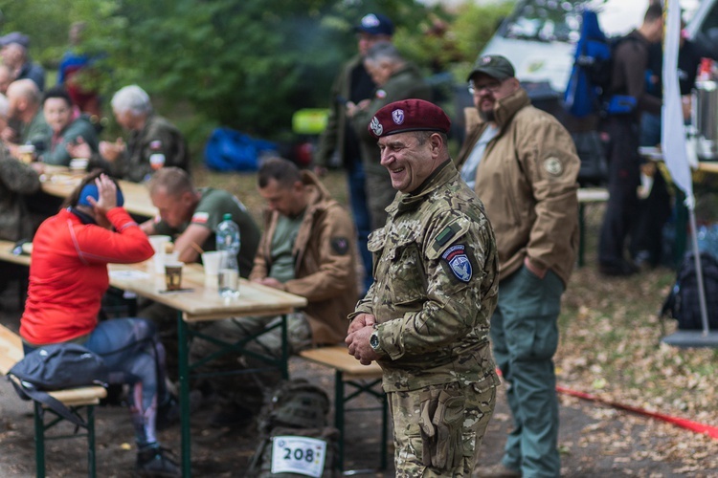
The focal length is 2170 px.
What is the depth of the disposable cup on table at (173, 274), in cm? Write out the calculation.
Edge pixels: (174, 261), (173, 291)
Real size ~ 16.1 cm
Apparent size = sqrt((174 - 173)**2 + (291 - 261)**2) = 30 px
Depth = focal length * real size / apparent size = 2170 * 16.1 / 30 = 1164.6 cm
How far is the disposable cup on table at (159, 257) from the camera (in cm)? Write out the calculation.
Edge pixels: (159, 235), (157, 273)
Real size ~ 23.4 cm
Apparent size = sqrt((159 - 157)**2 + (273 - 235)**2) = 38 px
Depth = focal length * real size / apparent size = 2170 * 23.4 / 38 = 1336.3 cm
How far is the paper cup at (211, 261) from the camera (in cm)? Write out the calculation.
Edge pixels: (211, 251), (211, 274)
Real size ~ 13.5 cm
Apparent size = 274 - 251 = 23 px
Depth = focal length * real size / apparent size = 2170 * 13.5 / 23 = 1273.7 cm
